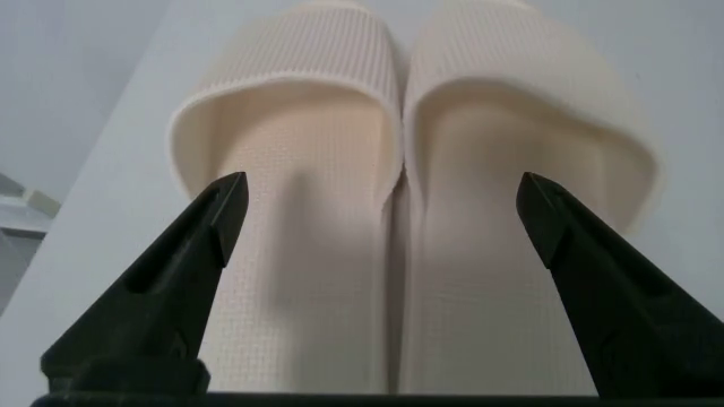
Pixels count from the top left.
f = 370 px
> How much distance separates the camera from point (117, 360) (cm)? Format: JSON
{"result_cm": 6.1}
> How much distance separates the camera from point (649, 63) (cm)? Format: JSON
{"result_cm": 22.2}
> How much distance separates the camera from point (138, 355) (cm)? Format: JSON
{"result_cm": 6.3}
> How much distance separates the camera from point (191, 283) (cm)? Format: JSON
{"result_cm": 8.5}
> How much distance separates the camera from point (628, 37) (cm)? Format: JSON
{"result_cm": 23.3}
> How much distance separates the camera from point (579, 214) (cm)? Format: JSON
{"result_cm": 9.6}
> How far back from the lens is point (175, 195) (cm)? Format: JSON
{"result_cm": 18.8}
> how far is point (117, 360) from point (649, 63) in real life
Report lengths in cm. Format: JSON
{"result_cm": 29.3}
